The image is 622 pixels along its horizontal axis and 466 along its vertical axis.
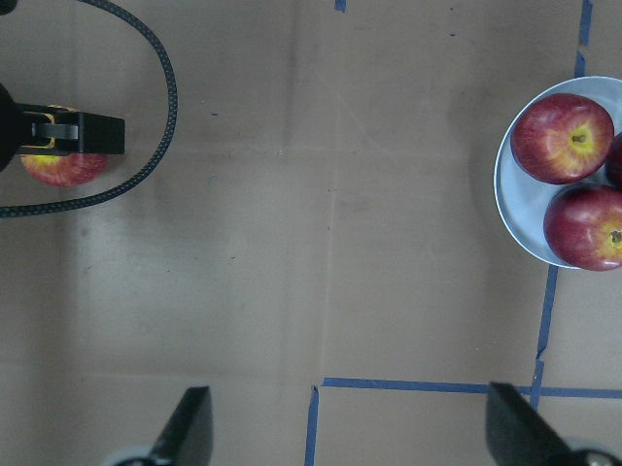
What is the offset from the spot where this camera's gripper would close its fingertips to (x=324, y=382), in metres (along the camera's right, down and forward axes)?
(0.000, 0.098, 0.317)

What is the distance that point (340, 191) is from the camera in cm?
44.8

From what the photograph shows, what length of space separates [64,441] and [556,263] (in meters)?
0.54

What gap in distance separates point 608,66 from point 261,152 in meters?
0.35

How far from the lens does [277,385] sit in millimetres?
477

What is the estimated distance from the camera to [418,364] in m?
0.48

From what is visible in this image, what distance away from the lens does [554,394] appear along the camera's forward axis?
486 millimetres

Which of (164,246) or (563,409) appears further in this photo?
(563,409)

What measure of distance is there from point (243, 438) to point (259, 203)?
0.25m

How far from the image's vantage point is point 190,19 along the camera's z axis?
420mm

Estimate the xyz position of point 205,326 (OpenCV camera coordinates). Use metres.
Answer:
(-0.110, 0.095, 0.465)

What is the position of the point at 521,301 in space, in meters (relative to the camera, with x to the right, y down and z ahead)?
(0.218, 0.070, 0.469)

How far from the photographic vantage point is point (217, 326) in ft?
1.52

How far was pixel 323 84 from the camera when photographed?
43.2 centimetres

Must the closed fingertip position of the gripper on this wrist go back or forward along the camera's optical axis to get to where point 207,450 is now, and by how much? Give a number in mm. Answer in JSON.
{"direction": "back", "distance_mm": 18}

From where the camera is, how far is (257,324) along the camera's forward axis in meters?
0.47

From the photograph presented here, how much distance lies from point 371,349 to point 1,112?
1.231ft

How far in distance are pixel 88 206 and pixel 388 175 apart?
0.30 metres

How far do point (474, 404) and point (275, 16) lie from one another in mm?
445

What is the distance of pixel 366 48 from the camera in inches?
16.83

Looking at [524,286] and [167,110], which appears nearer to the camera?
[167,110]

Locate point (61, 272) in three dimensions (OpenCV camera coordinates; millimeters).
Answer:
(-251, 38, 451)

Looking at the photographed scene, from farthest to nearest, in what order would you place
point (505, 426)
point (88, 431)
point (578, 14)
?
point (88, 431) > point (578, 14) > point (505, 426)

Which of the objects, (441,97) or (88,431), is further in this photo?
(88,431)

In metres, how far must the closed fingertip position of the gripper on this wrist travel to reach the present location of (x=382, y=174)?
0.31

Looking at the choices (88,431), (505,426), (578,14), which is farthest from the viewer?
(88,431)

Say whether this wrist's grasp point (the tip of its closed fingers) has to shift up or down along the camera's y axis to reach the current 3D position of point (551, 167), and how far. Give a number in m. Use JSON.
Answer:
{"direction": "up", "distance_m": 0.115}
